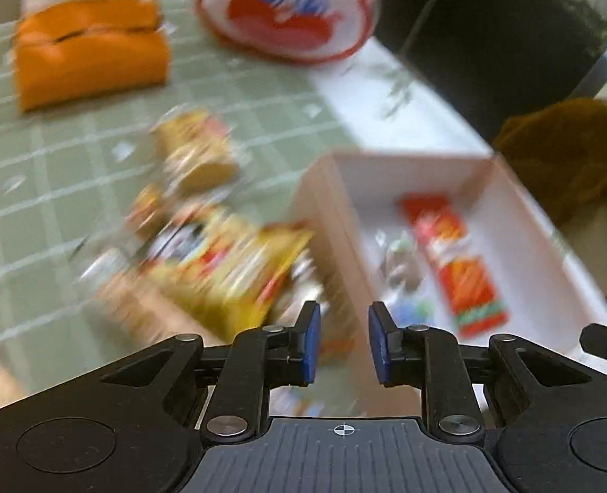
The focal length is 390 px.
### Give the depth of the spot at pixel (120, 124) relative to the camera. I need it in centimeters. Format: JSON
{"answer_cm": 31.3}

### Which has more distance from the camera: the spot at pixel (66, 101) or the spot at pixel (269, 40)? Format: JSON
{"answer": "spot at pixel (269, 40)"}

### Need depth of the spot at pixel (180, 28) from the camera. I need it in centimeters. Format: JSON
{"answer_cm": 41.4}

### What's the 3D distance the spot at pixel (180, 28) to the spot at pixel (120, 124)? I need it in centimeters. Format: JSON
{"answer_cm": 18.7}

